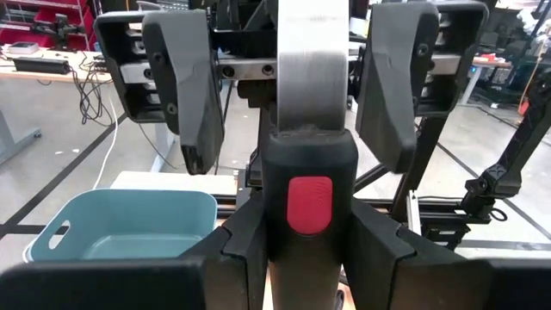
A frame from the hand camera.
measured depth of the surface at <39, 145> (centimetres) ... 245.3
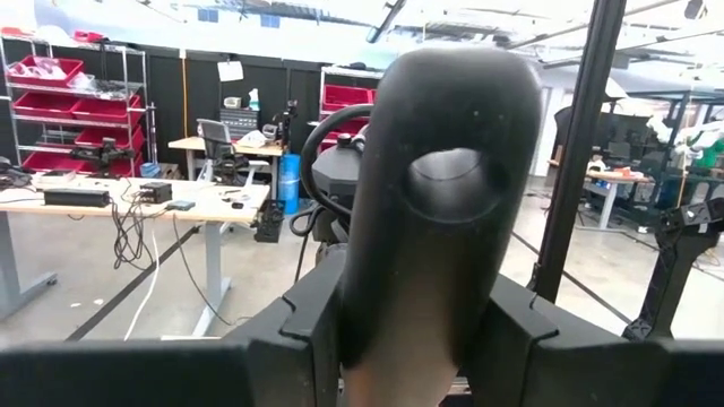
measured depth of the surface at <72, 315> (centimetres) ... 228.3
